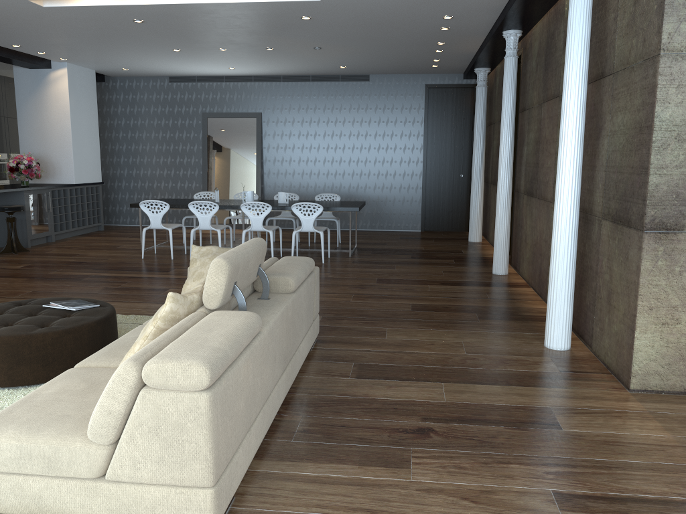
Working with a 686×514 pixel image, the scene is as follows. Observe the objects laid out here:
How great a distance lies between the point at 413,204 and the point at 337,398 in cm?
844

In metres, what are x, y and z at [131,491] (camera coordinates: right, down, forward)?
(-0.79, 0.87, 2.21)

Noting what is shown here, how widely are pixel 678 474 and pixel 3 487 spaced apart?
2.86 metres

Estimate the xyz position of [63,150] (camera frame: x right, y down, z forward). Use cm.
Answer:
(-488, -186, 1037)

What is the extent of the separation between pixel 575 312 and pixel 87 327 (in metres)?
3.71

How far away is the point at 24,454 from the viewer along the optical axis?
223cm

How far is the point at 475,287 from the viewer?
6.64m

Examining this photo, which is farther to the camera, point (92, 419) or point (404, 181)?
point (404, 181)

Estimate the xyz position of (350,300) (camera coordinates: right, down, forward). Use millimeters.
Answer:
(77, 441, 5975)

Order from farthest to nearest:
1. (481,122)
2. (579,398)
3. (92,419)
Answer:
1. (481,122)
2. (579,398)
3. (92,419)

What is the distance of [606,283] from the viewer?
4.13 m

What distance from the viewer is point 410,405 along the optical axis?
3446 mm

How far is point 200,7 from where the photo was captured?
636cm

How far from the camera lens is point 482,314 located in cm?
549

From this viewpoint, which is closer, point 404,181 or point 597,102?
point 597,102

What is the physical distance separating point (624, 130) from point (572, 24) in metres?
0.88

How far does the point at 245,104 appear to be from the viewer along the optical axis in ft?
38.4

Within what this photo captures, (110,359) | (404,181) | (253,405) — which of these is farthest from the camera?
(404,181)

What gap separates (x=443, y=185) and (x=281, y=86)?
3704 mm

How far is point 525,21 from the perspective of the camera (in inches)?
253

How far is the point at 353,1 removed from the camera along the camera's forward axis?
607cm

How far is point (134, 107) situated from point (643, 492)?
38.0 feet

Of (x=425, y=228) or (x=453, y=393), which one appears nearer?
(x=453, y=393)
